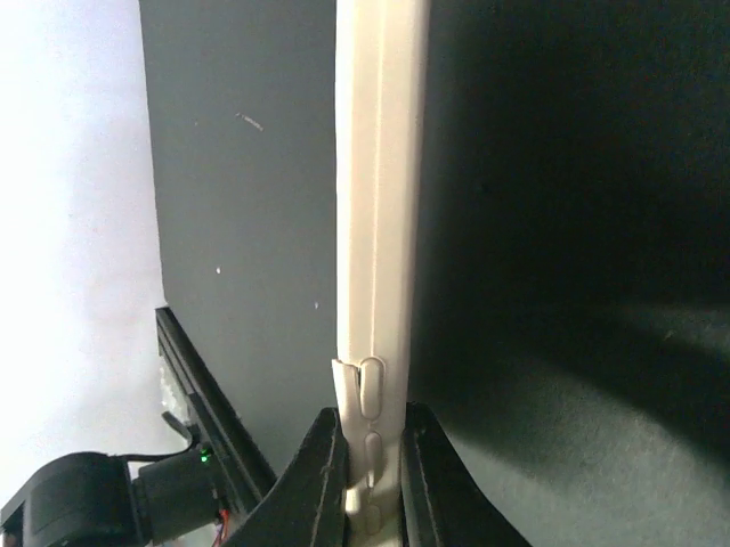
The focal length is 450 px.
For this image, determine the depth of point (723,362). Give it in cm.
About 7.8 centimeters

Which one's nearer, point (132,283) or point (388,128)?
Point (388,128)

Say the depth of point (405,351). Give it in cm.
About 7.3 centimeters

Given point (646,39) and point (75,361), return the one farther from the camera.
Point (75,361)

Estimate how far point (132,283) lies from point (723,362) in the physical scene. Give it in cm.
About 65.4 centimeters

